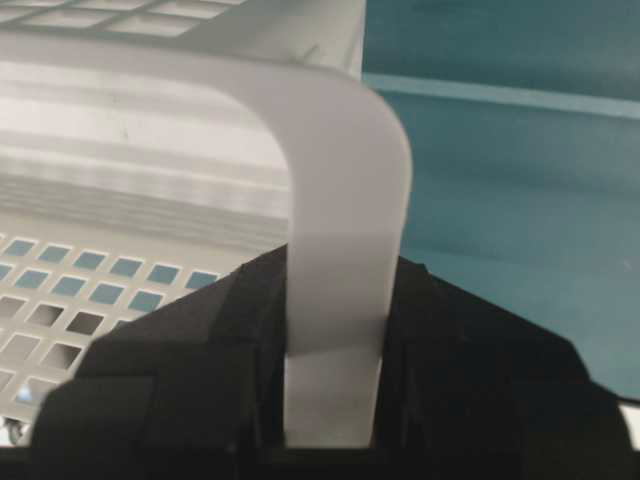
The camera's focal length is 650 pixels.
The surface at column 487, row 85 is how far from the camera? Around 50.7 centimeters.
Camera distance of the surface at column 498, row 274? I'd say 59.1 centimeters.
Is it the surface at column 573, row 265 or the surface at column 333, row 303 that's farther from the camera? That's the surface at column 573, row 265.
Any idea how far the surface at column 498, row 274 is from the surface at column 313, row 375? They're about 49.3 centimeters apart.
Depth reading at the surface at column 497, row 236? Roughly 57.3 centimeters from the viewpoint.
What's the straight distance from the surface at column 497, row 236 over to the surface at column 515, row 232? ~1.6 centimeters
